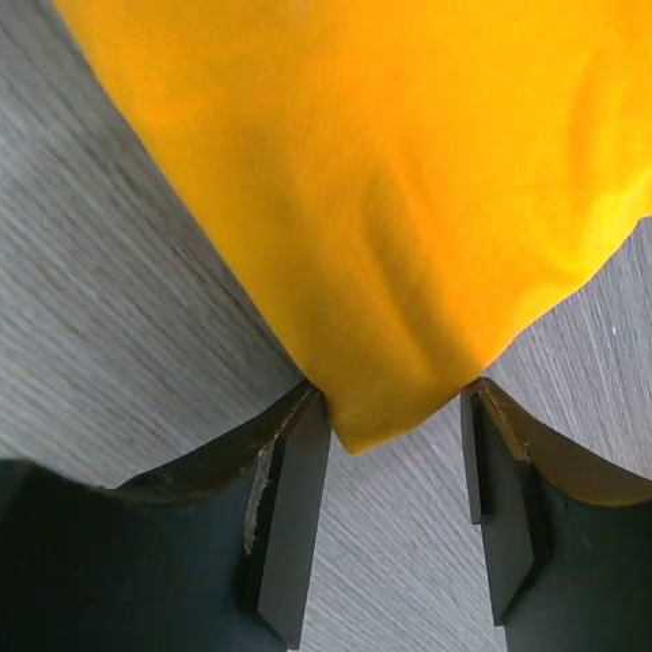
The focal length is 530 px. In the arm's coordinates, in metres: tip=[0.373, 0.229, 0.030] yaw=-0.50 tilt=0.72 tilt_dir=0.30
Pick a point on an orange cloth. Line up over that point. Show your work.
Orange cloth: pixel (409, 173)
Where the gripper would land: (396, 389)
Error right in the picture ≈ 0.001 m
Error up in the picture ≈ 0.059 m
Picture right, in the arm's axes = (cos(yaw), sin(yaw)) = (cos(-0.50), sin(-0.50)) = (0.878, -0.479)
Picture up, in the arm's axes = (-sin(yaw), cos(yaw)) = (0.479, 0.878)
Move = error right * picture right + error up * picture up = 0.001 * (0.878, -0.479) + 0.059 * (0.479, 0.878) = (0.029, 0.051) m
Goal = tip + move = (0.373, 0.229) + (0.029, 0.051) = (0.402, 0.280) m
Length of the move = sqrt(0.029^2 + 0.051^2) = 0.059 m
Lined up before moving (within 0.02 m)? 0.059 >= 0.02, so no
